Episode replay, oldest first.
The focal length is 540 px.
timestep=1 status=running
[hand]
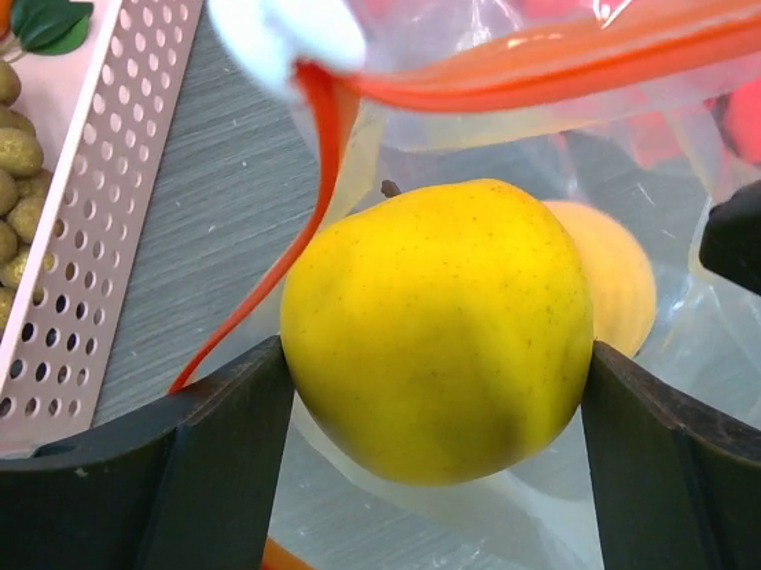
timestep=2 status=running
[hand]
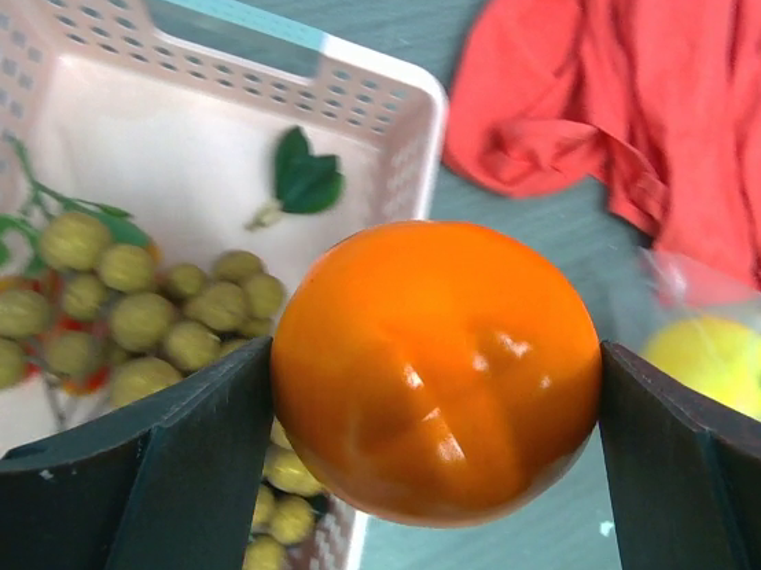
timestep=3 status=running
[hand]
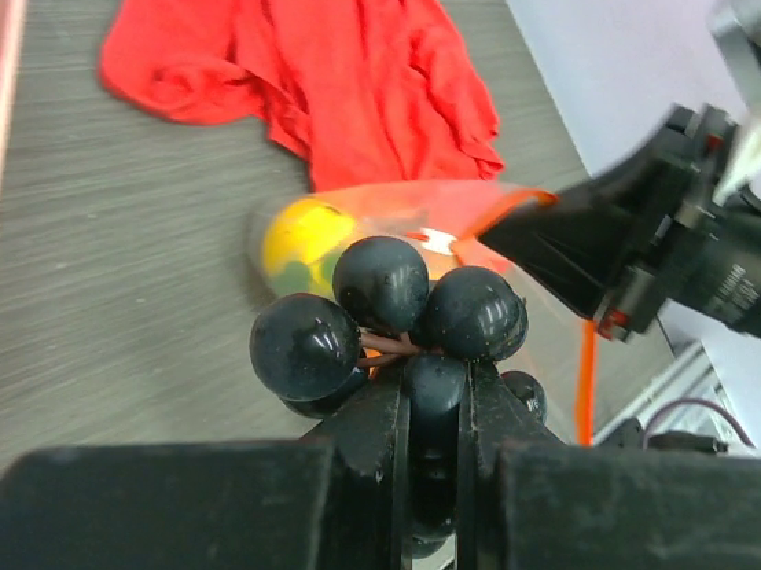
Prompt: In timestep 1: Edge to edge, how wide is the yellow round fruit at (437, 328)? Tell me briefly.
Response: Roughly 72mm.

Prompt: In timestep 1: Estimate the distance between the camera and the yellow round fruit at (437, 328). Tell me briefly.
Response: About 110mm from the camera.

